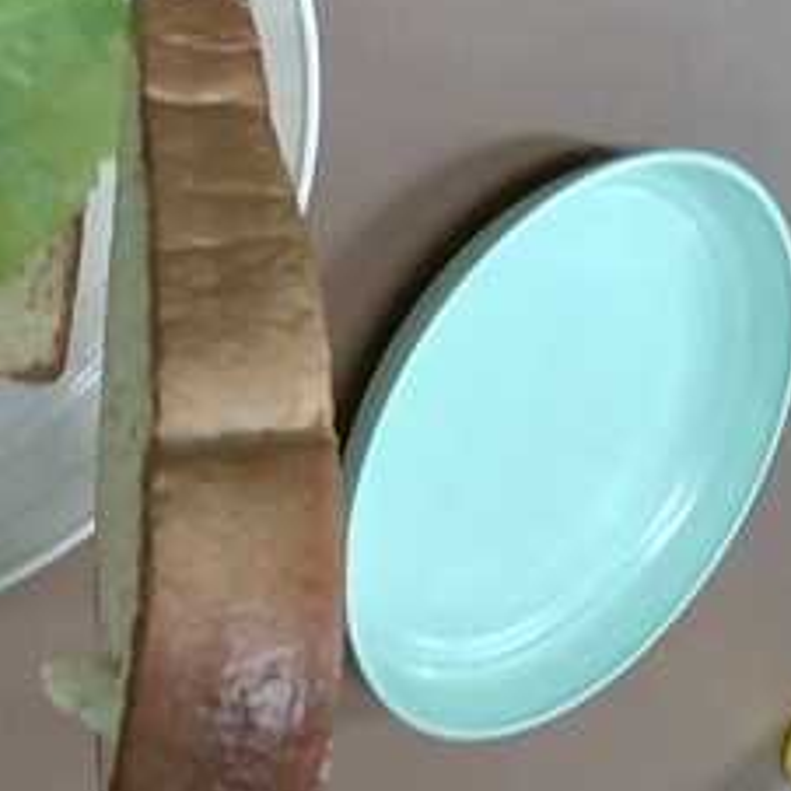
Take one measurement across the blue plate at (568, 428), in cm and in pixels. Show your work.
Physical size: about 19.7 cm
Opposite edges: (399, 713), (730, 161)
Size in pixels = sqrt((730 - 399)^2 + (713 - 161)^2) = 644 px
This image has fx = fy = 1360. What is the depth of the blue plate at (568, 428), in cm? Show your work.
Depth = focal length * physical size / size in pixels = 1360 * 19.7 / 644 = 41.6 cm
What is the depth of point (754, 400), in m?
0.478
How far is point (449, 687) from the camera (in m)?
0.442
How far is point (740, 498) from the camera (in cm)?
48.8
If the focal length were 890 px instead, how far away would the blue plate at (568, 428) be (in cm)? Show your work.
Depth = focal length * physical size / size in pixels = 890 * 19.7 / 644 = 27.2 cm
